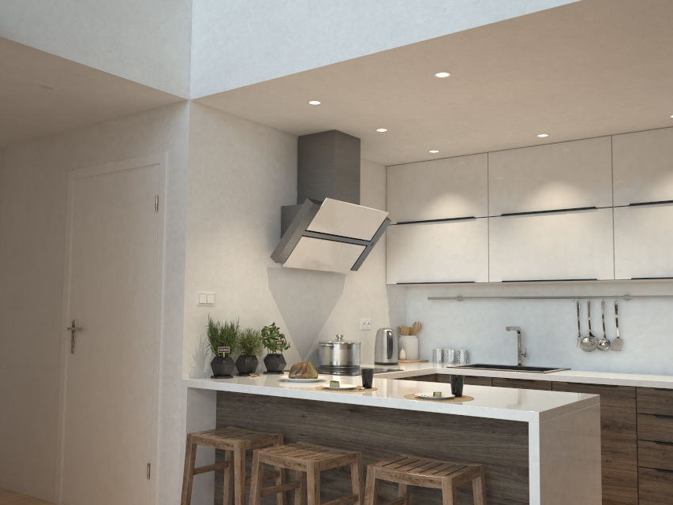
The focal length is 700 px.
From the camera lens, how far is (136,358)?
4.03 metres

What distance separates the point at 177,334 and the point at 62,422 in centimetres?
119

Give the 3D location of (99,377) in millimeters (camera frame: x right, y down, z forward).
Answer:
(-1434, 758, 4215)

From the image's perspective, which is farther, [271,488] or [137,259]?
[137,259]

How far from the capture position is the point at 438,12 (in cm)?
303

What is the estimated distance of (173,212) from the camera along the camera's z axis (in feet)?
12.9

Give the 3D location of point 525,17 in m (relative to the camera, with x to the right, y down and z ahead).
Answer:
(0.75, -0.94, 2.82)

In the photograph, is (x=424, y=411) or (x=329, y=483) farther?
(x=329, y=483)

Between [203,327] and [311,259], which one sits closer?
[203,327]

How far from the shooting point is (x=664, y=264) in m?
4.34

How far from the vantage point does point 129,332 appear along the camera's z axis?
13.4 feet

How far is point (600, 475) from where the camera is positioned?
3223 mm

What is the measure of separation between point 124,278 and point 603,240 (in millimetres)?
3039

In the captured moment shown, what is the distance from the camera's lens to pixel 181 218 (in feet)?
12.8

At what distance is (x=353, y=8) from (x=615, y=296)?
2736 mm

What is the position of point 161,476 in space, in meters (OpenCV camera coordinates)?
(-0.96, 1.23, 3.83)

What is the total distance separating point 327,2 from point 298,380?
1910 mm

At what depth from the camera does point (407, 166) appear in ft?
18.0

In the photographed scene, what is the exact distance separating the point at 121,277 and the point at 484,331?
2721 millimetres

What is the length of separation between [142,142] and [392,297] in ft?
7.81

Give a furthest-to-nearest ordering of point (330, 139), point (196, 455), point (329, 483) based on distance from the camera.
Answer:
point (330, 139)
point (196, 455)
point (329, 483)

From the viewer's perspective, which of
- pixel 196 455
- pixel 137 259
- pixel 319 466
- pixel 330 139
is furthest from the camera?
pixel 330 139

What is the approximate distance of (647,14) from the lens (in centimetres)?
279
